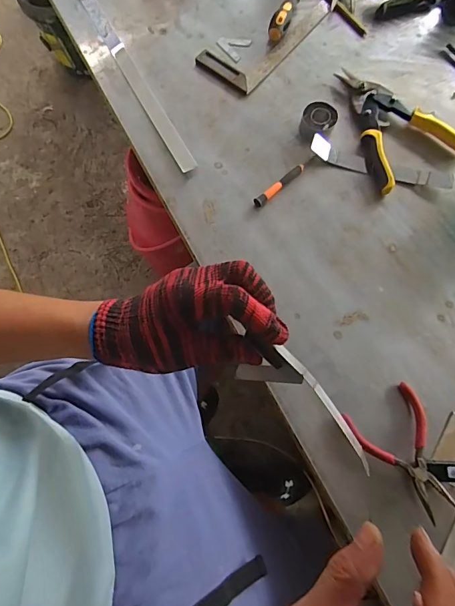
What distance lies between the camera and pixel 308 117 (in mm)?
628

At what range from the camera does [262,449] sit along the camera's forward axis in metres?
1.219

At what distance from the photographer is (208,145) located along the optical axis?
2.070ft

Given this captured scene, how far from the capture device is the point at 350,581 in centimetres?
23.2

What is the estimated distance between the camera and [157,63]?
669 mm

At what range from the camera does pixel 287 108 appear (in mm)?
639

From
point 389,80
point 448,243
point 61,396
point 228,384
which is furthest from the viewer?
point 228,384

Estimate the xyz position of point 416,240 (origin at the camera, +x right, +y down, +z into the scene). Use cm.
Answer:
(27.7, -9.2, 59.2)

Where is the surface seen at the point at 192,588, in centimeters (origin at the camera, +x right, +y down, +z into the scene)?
(-3.9, 31.7, 45.2)

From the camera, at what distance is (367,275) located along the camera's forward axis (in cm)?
57.8

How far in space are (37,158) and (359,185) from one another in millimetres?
1326

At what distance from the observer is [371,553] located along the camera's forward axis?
23.8 centimetres

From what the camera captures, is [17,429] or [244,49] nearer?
[17,429]

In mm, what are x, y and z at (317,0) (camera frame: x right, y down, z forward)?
(160, -544, 705)

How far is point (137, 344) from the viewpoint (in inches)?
12.44

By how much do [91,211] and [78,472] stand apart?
1.222 m

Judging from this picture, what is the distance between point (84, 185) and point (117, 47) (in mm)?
844

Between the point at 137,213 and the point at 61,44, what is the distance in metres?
0.921

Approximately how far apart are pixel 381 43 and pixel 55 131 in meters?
1.282

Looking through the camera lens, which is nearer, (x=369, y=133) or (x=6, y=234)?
(x=369, y=133)

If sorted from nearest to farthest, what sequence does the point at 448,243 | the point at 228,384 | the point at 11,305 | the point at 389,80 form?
1. the point at 11,305
2. the point at 448,243
3. the point at 389,80
4. the point at 228,384

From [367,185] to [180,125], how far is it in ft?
1.025

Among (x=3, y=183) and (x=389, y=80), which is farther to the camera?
(x=3, y=183)
